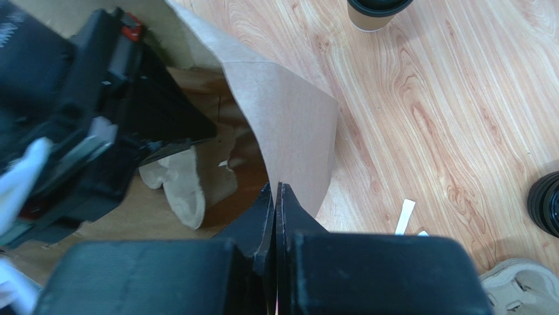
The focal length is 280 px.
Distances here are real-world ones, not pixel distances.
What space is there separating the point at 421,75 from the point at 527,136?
0.165 m

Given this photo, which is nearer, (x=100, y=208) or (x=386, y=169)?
(x=100, y=208)

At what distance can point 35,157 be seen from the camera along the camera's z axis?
0.100 metres

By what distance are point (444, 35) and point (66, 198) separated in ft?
1.554

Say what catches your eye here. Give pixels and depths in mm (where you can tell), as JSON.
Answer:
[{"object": "table", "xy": [459, 118], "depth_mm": 401}, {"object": "takeout coffee", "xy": [377, 10]}]

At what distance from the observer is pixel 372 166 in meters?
0.424

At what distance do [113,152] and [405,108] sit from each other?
0.397m

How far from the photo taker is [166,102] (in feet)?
0.569

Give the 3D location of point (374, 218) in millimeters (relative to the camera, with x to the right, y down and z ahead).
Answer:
(150, 94, 427)

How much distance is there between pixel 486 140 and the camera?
396 mm

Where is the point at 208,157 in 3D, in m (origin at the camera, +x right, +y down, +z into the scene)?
(-0.098, 0.001, 0.407)

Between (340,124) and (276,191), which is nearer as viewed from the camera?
(276,191)

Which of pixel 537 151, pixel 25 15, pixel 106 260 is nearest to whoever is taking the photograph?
pixel 106 260

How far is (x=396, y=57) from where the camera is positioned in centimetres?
41.1

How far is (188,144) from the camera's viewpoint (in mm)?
192

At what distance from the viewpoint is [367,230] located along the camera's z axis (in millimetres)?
430

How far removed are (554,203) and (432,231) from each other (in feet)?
0.471

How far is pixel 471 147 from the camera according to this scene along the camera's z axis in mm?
399
